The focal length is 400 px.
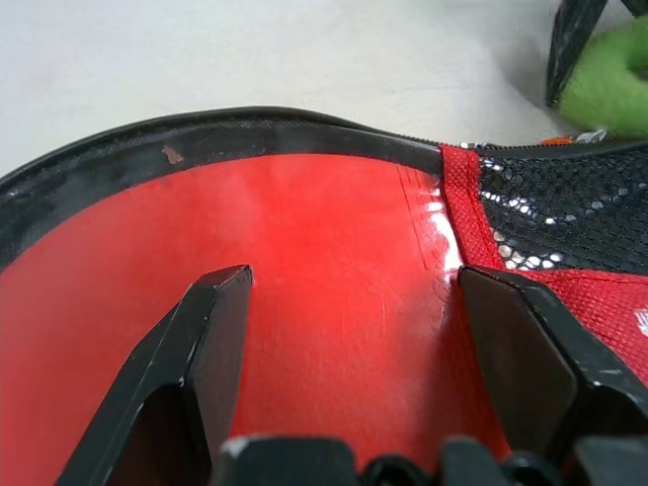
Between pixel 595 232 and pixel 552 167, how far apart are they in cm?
2.3

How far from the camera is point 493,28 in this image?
0.196 m

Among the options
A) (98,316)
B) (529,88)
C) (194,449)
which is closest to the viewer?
(194,449)

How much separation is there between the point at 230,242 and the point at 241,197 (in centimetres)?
1.5

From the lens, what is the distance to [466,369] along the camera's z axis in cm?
9.7

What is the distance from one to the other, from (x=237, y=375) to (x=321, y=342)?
24 mm

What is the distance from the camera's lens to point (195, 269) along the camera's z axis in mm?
109

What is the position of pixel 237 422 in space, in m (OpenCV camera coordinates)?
(-0.020, 0.041, 0.092)

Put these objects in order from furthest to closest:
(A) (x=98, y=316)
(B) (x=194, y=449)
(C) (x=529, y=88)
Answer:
1. (C) (x=529, y=88)
2. (A) (x=98, y=316)
3. (B) (x=194, y=449)

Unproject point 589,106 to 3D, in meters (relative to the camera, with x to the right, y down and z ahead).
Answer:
(0.101, -0.053, 0.149)

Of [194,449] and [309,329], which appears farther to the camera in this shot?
[309,329]

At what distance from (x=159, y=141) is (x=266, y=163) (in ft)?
0.107

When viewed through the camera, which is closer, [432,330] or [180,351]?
[180,351]

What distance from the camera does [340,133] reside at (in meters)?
0.126

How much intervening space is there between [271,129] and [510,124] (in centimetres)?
9.7

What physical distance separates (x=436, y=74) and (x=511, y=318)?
138 millimetres

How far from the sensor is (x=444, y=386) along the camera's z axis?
0.096 meters

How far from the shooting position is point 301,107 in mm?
168

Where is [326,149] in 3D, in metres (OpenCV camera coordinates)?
(0.001, -0.031, 0.126)

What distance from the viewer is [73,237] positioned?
110mm

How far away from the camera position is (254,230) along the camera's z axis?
11.5 centimetres

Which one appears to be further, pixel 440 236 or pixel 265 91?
pixel 265 91

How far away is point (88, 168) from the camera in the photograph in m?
0.115
